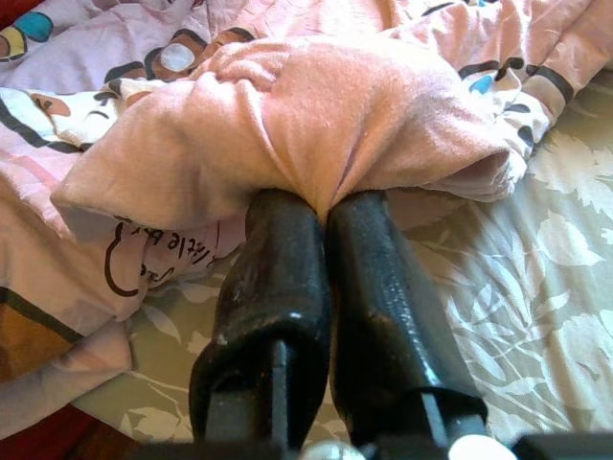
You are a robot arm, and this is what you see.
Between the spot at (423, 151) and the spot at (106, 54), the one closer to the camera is the spot at (423, 151).
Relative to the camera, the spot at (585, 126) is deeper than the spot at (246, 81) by 31.3 centimeters.
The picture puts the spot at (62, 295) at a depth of 27.0 centimeters.
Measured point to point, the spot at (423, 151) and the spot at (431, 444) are 5.5 centimeters apart.
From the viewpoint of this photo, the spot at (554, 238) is 33.9 centimeters away.
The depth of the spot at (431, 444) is 6.1 centimeters.
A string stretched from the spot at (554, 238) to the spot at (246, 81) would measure 35.2 centimeters.
